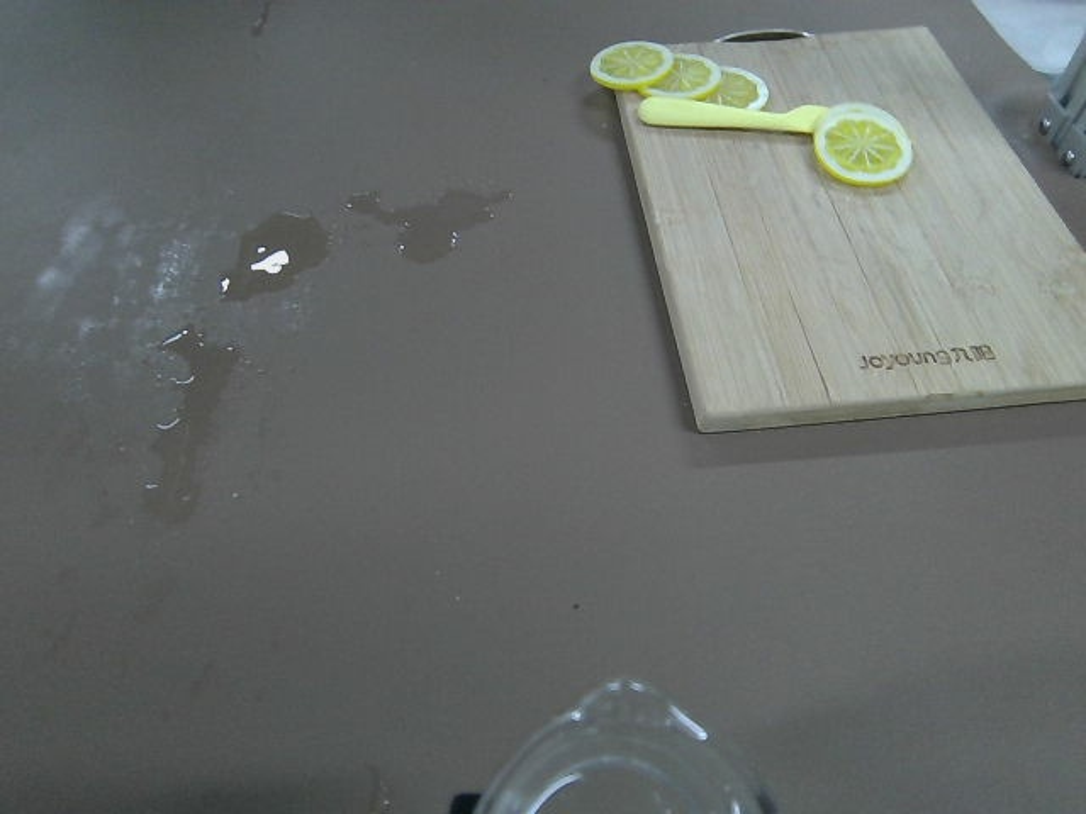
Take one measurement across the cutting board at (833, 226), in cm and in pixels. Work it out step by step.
True span: about 23.9 cm
Edge pixels: (652, 242), (1051, 208)
Span in the image = sqrt((1051 - 652)^2 + (242 - 208)^2) = 400 px
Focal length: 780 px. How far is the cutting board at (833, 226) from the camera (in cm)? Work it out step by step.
Depth = focal length * true span / span in the image = 780 * 23.9 / 400 = 46.6 cm
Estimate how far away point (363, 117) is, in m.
0.558
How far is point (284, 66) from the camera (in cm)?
59.7
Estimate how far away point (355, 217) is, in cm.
49.5
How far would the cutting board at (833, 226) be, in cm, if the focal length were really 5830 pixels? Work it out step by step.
Depth = focal length * true span / span in the image = 5830 * 23.9 / 400 = 348.3 cm
